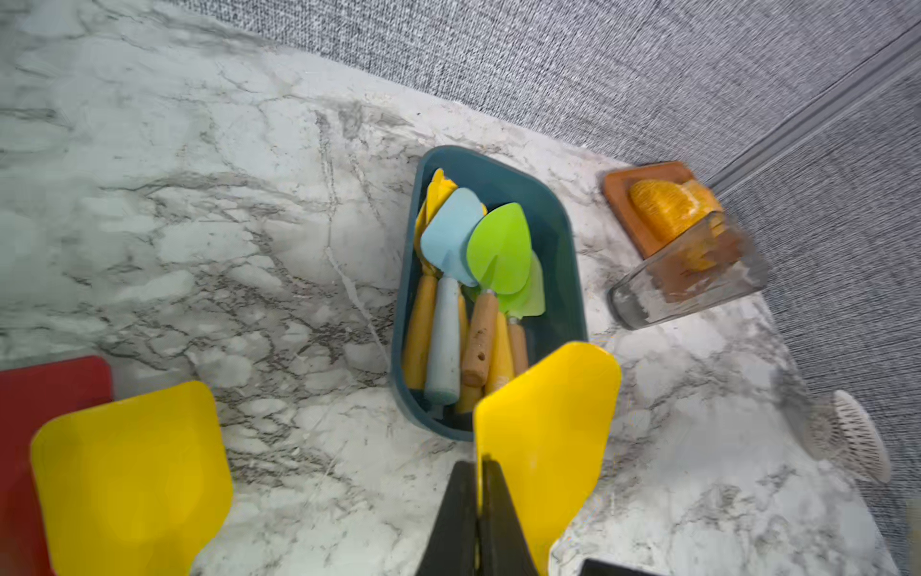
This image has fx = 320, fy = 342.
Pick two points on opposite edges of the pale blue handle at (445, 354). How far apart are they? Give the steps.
Real size ~ 10.0 cm
Opposite edges: (440, 404), (453, 279)
Size in pixels = sqrt((453 - 440)**2 + (404 - 279)**2) = 126 px
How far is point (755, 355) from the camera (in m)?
0.500
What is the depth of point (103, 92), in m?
0.241
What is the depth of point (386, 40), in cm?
36.9
